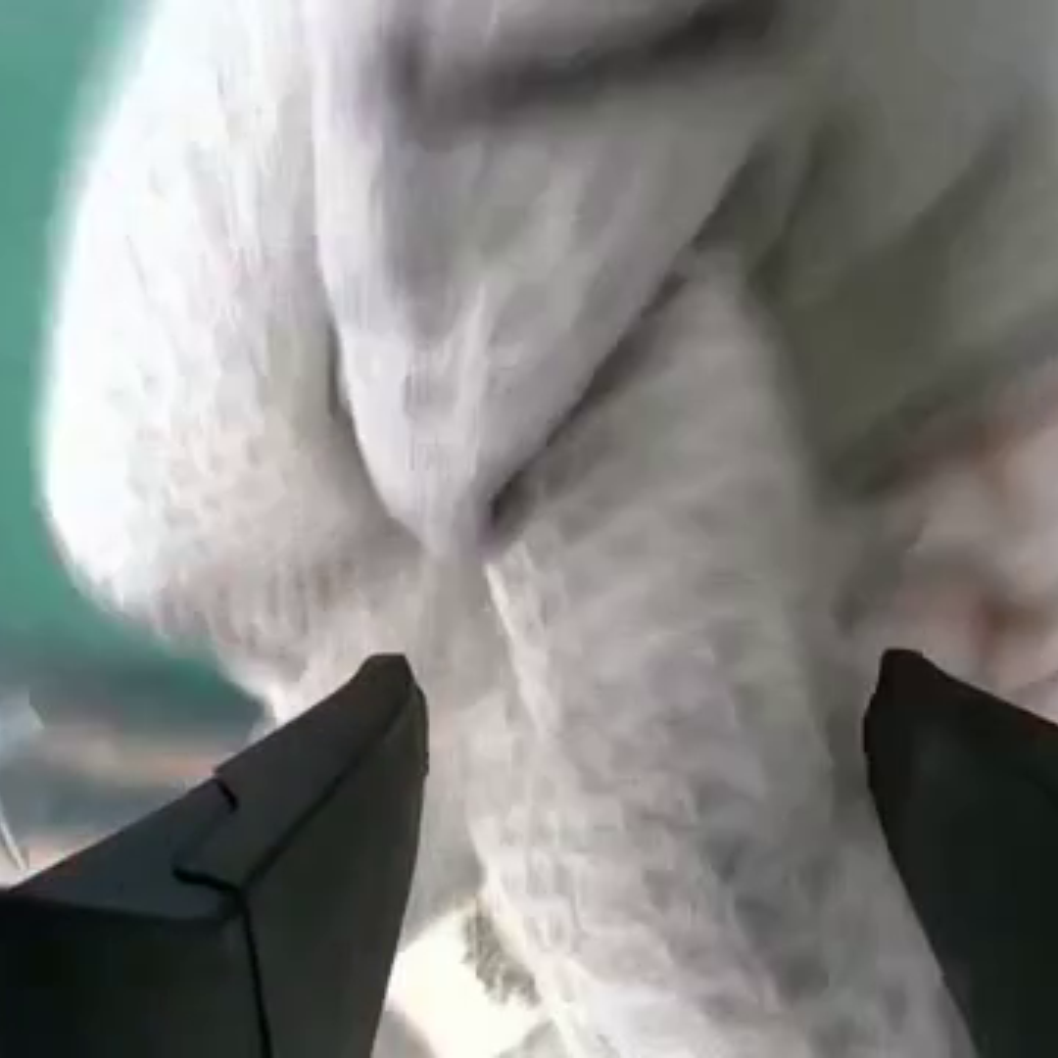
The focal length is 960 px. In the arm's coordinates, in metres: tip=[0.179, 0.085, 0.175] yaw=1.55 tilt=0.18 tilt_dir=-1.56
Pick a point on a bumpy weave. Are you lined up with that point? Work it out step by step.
Bumpy weave: pixel (577, 592)
Spot straight below the gripper: (643, 703)
Offset right in the picture ≈ -0.008 m
Offset up in the picture ≈ 0.012 m
Picture right, in the arm's axes = (cos(yaw), sin(yaw)) = (cos(1.55), sin(1.55)) = (0.021, 1.000)
Picture up, in the arm's axes = (-sin(yaw), cos(yaw)) = (-1.000, 0.021)
Move = offset right × picture right + offset up × picture up = -0.008 × (0.021, 1.000) + 0.012 × (-1.000, 0.021) = (-0.012, -0.008) m
New position = tip + move = (0.179, 0.085) + (-0.012, -0.008) = (0.167, 0.077) m
Distance to move = √((-0.012)² + (-0.008)²) = 0.014 m
Lined up (within 0.02 m)? 0.014 < 0.02, so yes
